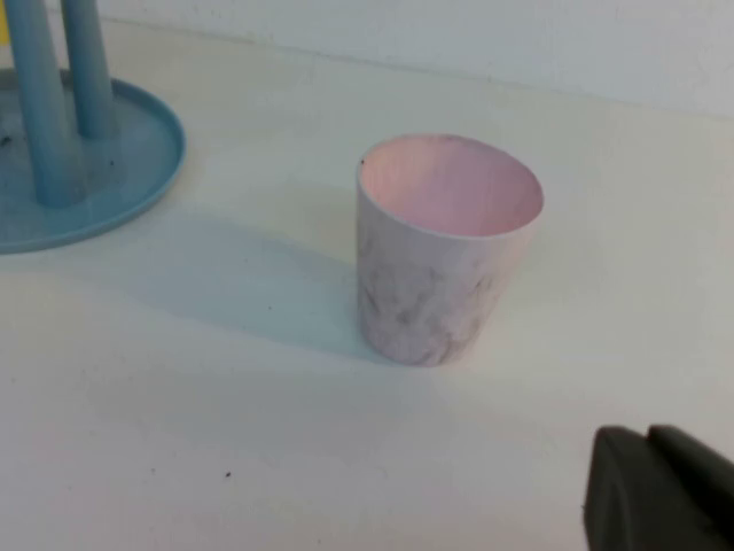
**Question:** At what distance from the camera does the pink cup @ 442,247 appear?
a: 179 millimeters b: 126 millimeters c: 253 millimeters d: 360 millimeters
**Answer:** c

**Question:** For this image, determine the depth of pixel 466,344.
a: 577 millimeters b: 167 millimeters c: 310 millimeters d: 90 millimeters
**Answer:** c

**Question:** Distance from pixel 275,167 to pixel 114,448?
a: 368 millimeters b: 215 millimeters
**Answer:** b

